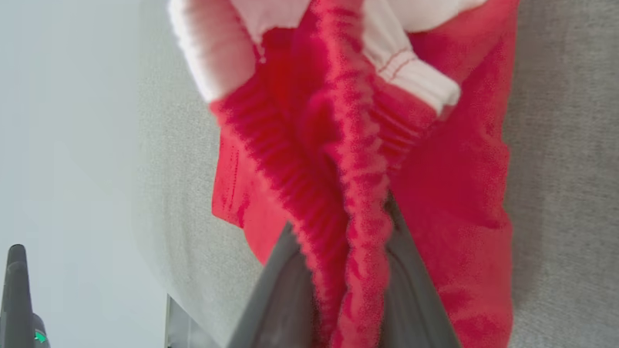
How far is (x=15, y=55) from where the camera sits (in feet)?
2.45

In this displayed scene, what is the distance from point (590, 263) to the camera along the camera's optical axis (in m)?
0.11

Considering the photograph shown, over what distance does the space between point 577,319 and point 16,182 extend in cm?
93.5

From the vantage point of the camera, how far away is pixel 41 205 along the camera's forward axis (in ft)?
2.69

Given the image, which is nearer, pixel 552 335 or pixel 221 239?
pixel 552 335

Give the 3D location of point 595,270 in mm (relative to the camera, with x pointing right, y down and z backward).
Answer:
(91, 32, -113)

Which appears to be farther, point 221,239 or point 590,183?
point 221,239

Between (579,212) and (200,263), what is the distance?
0.33 metres

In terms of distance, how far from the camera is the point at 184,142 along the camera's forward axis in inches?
15.93

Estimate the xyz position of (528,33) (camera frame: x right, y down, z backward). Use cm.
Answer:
(7.9, -5.0, -12.3)

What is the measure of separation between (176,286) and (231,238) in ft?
0.50

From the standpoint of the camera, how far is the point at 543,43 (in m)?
0.12

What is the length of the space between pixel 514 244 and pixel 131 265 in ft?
3.19

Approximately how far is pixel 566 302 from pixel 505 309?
0.80 inches

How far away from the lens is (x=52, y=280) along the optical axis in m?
0.86

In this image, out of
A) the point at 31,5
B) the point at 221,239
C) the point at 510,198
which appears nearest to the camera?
the point at 510,198

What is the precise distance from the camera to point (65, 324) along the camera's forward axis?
0.89m

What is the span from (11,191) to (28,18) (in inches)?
13.17

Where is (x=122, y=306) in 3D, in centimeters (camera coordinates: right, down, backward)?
(-42.6, 30.2, -95.3)

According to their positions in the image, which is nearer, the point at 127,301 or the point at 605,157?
the point at 605,157

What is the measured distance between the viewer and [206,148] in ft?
1.17

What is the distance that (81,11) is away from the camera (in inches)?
31.20

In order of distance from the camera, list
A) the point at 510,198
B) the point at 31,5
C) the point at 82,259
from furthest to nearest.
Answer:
the point at 82,259, the point at 31,5, the point at 510,198
